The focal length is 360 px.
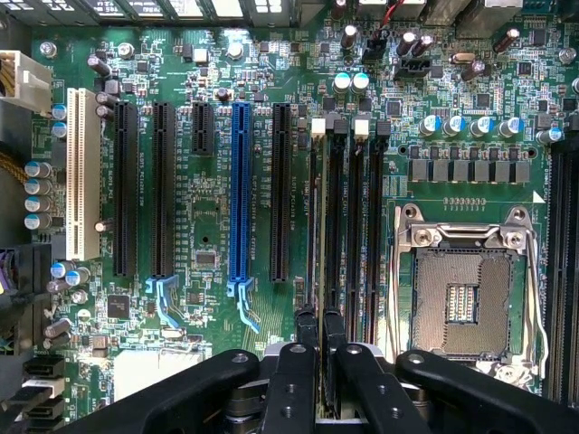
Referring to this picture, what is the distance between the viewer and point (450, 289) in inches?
7.25

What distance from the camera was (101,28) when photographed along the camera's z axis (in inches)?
7.37

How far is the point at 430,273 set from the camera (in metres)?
0.184

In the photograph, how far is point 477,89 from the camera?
18.3 centimetres

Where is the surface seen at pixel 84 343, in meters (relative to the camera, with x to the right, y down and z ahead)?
(-0.111, 0.067, 0.192)

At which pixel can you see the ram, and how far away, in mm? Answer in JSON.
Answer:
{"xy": [314, 227], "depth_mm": 187}

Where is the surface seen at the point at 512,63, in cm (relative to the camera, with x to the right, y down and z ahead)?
(11.6, -8.2, 18.2)

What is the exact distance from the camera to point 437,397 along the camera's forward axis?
0.095 m

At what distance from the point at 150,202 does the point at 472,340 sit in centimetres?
18.5

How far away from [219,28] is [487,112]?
147 millimetres

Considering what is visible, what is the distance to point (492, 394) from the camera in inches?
3.28

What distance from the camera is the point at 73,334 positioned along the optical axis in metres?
0.193

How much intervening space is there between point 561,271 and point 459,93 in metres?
0.106

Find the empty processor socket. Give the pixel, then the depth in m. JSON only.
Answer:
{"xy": [463, 299], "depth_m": 0.184}

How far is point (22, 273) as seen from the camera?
0.172 m

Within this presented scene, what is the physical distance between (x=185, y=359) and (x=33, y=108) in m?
0.152

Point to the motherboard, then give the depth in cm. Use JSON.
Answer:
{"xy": [209, 227], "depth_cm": 18.9}
